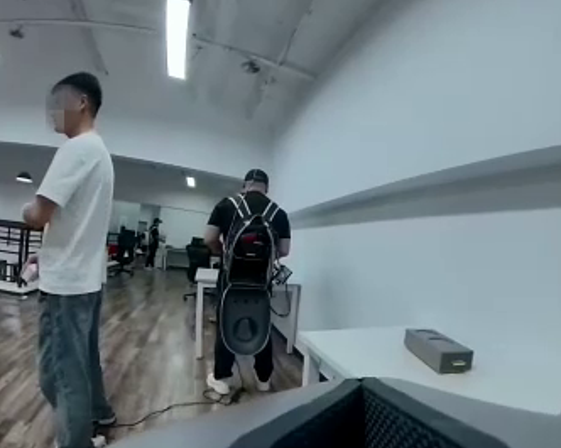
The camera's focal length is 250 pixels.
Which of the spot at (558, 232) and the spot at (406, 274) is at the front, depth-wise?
the spot at (558, 232)

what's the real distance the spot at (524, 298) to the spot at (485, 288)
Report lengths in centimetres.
about 17.8 cm

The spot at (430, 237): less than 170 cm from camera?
yes

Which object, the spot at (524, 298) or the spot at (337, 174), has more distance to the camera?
the spot at (337, 174)

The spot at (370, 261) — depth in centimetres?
about 162.2 cm

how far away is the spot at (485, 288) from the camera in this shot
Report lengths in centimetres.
about 79.6 cm

